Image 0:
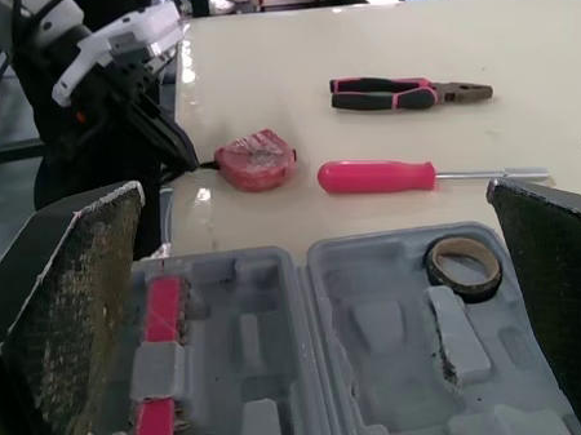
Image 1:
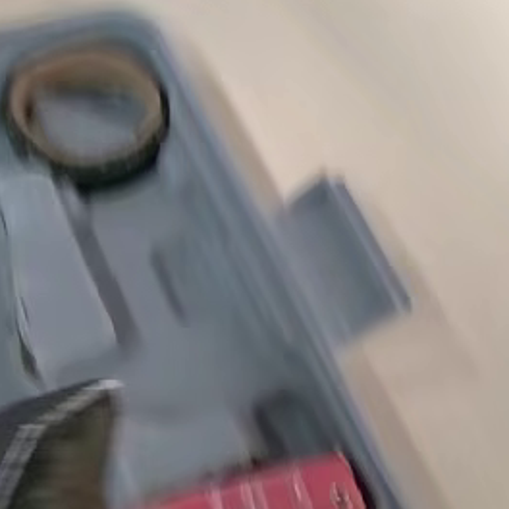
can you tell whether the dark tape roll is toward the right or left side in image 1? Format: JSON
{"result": "left"}

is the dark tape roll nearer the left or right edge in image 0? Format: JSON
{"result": "right"}

